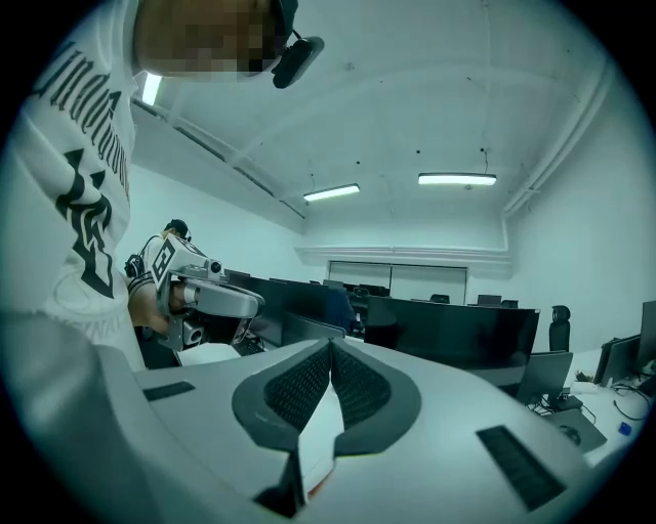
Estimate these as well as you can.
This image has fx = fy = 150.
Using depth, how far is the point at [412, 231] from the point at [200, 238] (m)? Around 4.468 m.
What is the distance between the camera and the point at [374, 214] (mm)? It's about 3859 mm away.
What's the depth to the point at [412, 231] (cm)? Around 338.3 cm.
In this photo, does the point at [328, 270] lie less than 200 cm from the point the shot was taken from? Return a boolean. False
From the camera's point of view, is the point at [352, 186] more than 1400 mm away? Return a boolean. True
